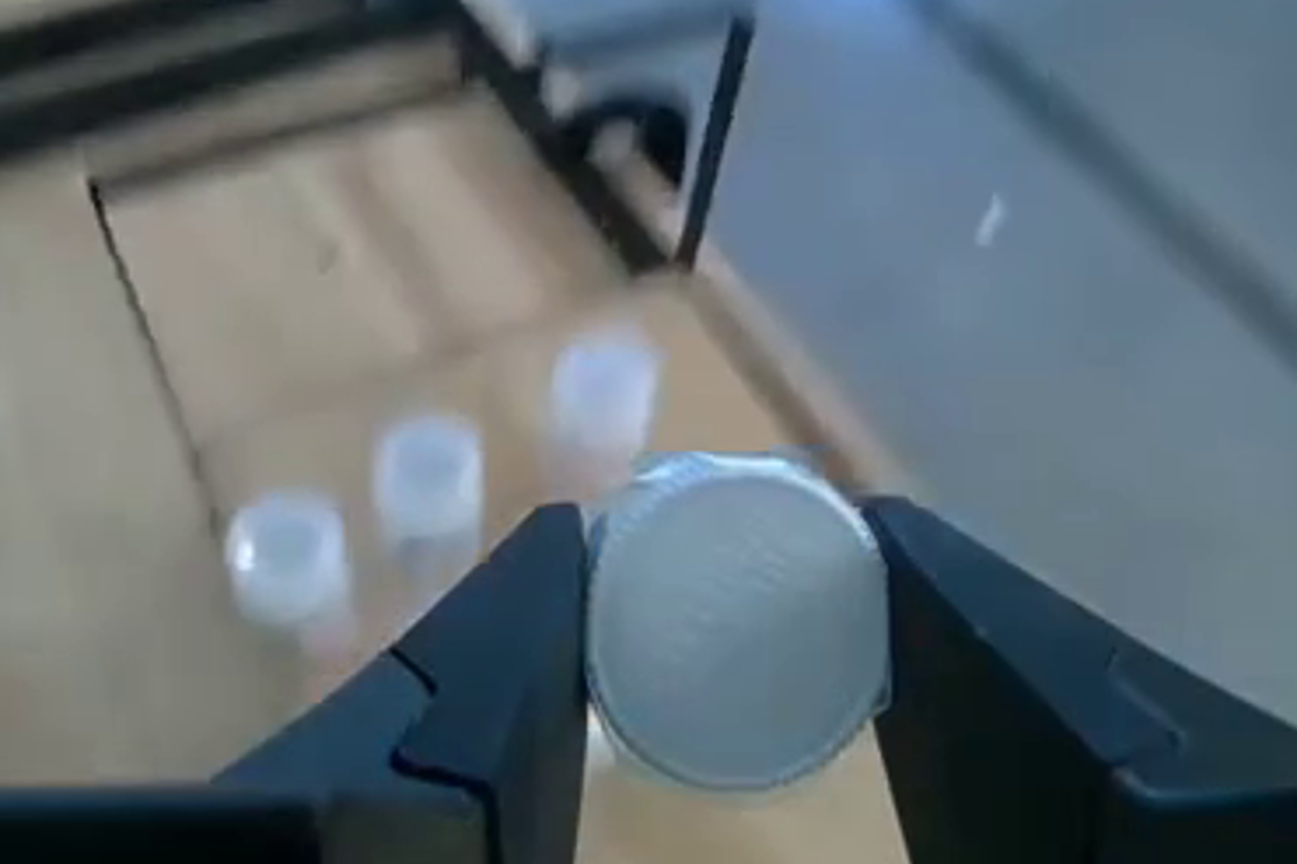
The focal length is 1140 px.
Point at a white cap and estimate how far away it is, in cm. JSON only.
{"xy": [735, 596], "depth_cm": 9.1}
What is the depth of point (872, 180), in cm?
181.2
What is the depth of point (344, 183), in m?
0.54
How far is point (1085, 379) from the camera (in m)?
1.62
